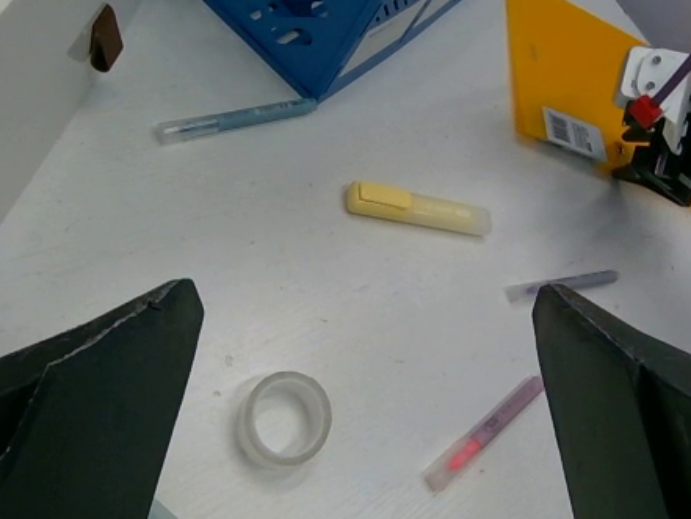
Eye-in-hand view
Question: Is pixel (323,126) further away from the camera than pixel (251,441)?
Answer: yep

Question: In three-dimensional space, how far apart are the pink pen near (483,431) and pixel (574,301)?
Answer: 30.4 cm

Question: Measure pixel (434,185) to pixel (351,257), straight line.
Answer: 10.5 cm

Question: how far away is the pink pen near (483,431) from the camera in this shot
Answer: 40.3 cm

